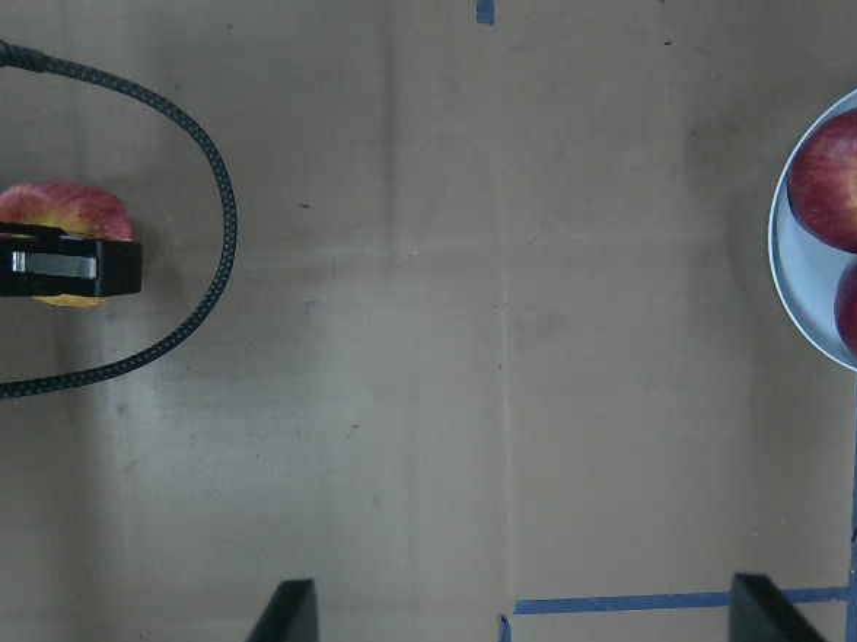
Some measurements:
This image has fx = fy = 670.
How should I move, left or right, to get my gripper in line with the plate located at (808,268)?

right

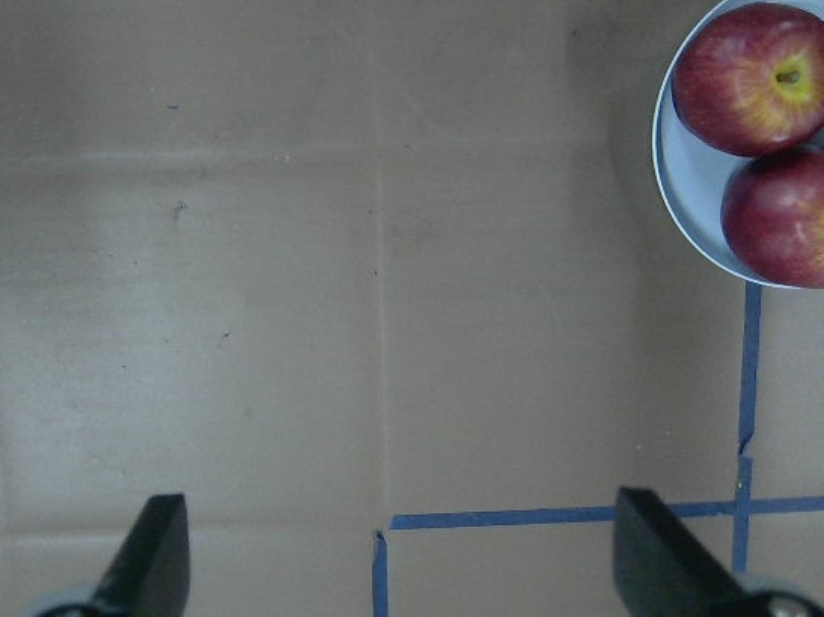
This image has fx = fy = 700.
How should I move, left or right, to get my gripper in line with the plate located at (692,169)?

right

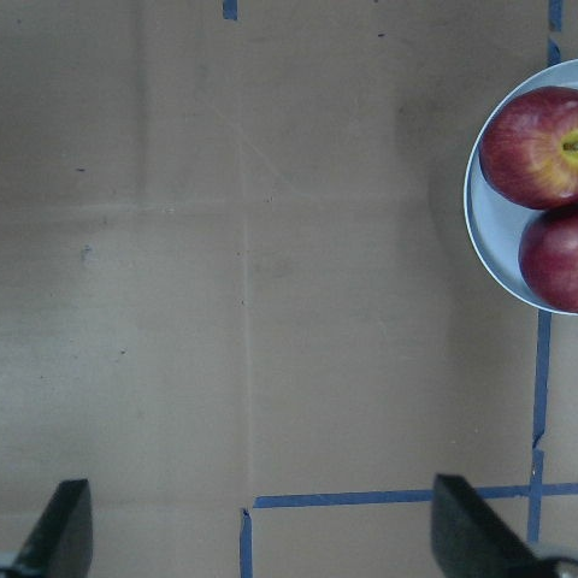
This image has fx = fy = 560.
How should I move, left or right, to get my gripper in line with the apple located at (540,147)?

right

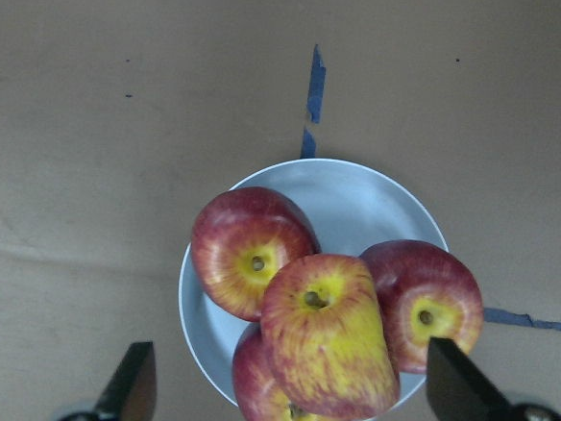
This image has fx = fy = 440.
How should I move, left or right, to get my gripper in line with the apple located at (321,322)?

right

